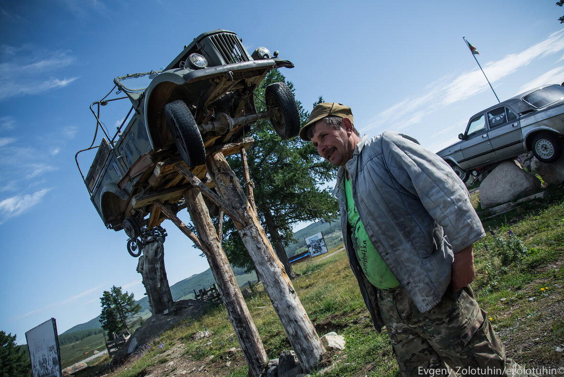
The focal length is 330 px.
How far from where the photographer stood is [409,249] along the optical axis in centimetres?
186

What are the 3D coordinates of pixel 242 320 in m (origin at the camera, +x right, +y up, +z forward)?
(-0.75, -2.47, 6.14)

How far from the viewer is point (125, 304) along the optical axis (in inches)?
2091

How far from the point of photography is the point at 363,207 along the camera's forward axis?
2003mm

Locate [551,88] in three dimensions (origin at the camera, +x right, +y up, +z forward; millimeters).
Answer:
(6590, 2441, 7980)

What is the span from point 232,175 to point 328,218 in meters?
13.0

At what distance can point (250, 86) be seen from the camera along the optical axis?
16.6 ft

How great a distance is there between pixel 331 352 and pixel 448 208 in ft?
13.4

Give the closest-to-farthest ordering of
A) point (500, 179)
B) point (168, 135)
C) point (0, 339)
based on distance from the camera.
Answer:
point (168, 135), point (500, 179), point (0, 339)

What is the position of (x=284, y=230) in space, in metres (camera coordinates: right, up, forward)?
(0.15, -2.41, 18.76)

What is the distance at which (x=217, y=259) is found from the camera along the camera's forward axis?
6486 mm

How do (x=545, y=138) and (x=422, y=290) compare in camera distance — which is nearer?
(x=422, y=290)

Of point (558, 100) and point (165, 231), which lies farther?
point (165, 231)

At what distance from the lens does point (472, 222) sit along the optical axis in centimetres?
164

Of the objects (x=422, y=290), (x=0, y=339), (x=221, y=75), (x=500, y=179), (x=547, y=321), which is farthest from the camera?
(x=0, y=339)

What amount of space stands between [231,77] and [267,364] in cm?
496

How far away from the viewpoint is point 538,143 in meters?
7.60

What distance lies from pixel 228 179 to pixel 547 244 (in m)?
5.06

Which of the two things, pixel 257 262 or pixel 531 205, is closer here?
pixel 257 262

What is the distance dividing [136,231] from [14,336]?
4726 centimetres

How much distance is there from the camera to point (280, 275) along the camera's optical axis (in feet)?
17.1

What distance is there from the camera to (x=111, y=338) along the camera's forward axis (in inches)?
1782

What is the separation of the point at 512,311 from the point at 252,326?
4.21m
